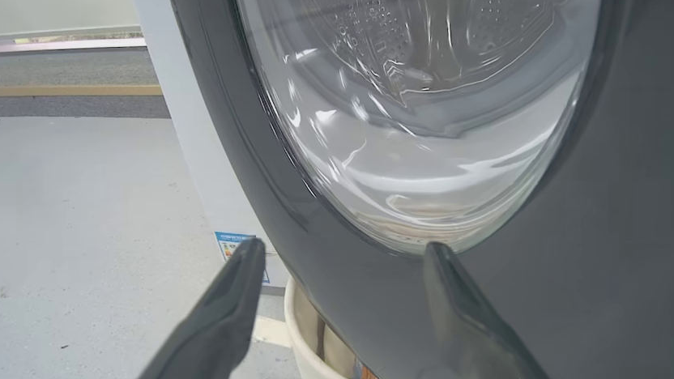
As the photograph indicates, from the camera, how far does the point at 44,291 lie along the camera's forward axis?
73.3cm

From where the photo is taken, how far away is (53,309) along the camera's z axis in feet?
2.282

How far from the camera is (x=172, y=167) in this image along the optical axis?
3.466 ft

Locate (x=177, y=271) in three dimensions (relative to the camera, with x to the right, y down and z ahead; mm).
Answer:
(-296, 154, 744)

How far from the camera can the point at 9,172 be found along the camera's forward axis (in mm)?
1111

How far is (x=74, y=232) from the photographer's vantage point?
0.866 meters

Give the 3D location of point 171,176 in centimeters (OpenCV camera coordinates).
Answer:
(-41.8, -3.1, 102.3)

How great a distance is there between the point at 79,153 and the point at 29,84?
38.3 centimetres

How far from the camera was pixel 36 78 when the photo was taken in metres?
1.356

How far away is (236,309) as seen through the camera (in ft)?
0.274

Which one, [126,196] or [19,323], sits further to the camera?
[126,196]

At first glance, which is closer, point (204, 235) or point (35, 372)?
point (35, 372)

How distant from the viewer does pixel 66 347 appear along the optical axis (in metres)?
0.630

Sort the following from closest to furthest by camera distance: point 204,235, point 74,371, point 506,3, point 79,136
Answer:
point 506,3
point 74,371
point 204,235
point 79,136

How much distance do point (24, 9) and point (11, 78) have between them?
11.28 inches

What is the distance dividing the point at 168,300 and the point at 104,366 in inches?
5.33

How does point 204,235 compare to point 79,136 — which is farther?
point 79,136

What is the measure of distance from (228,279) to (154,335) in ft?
2.101

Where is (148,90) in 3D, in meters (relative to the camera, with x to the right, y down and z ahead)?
(-0.582, -0.303, 1.266)

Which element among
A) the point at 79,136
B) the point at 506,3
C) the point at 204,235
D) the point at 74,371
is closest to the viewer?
the point at 506,3

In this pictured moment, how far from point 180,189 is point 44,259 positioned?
0.983 feet

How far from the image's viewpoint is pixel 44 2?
1432mm

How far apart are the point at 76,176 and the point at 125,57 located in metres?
0.568
